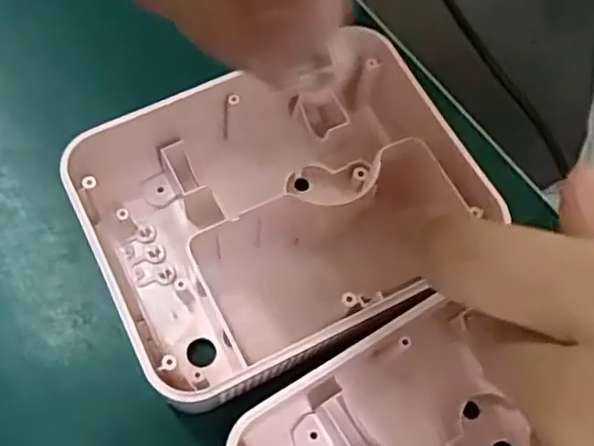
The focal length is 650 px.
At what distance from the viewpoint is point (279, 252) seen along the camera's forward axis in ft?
0.792

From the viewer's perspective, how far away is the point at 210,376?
0.734 ft

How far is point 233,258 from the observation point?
9.45 inches

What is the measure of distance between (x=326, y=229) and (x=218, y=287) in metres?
0.046

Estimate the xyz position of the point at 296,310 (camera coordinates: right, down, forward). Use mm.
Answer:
(-1, 32, 236)

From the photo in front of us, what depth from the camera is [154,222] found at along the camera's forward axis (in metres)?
0.241

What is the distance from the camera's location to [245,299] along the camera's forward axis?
9.32 inches

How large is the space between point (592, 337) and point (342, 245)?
0.130 meters

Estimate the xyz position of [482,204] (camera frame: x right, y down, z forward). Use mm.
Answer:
(61, -6, 224)

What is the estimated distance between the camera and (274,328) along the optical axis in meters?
0.233

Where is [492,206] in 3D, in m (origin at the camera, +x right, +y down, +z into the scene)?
(0.064, -0.005, 0.223)

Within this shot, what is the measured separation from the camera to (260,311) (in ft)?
0.772

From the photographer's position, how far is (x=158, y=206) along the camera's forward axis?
0.804 feet

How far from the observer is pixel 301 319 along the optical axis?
9.23 inches

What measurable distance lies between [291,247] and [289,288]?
0.60 inches
